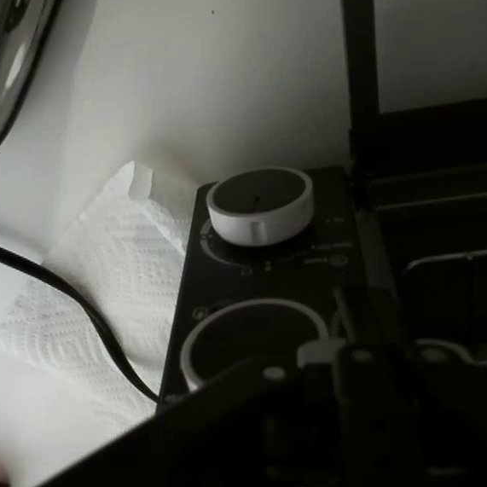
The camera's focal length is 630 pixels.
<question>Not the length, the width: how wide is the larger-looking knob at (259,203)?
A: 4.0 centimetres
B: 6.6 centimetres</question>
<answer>A</answer>
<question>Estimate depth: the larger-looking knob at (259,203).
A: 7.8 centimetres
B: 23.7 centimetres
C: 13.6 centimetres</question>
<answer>B</answer>
